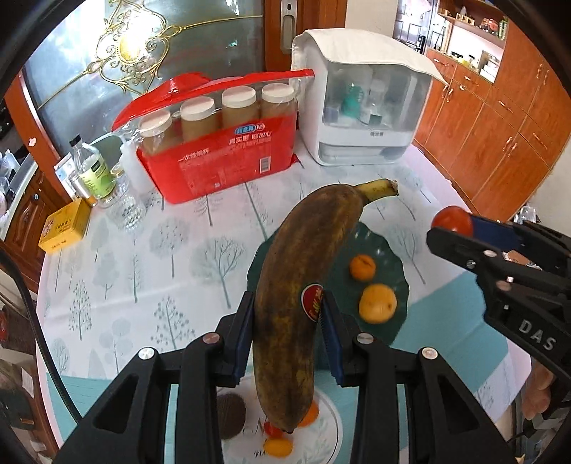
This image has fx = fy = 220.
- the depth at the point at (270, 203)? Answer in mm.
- Estimated at 406 mm.
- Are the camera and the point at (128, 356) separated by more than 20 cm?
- Yes
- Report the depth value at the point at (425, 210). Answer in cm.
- 40.6 cm from the camera.
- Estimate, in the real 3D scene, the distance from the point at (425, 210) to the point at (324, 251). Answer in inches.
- roughly 16.8 in
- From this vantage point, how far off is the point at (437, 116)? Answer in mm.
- 1348 mm or so.
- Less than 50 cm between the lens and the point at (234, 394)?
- Yes
